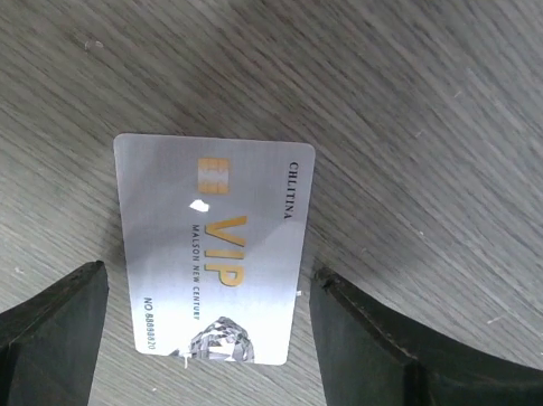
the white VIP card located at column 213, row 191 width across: 0.05 m.
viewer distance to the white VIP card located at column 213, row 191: 0.14 m.
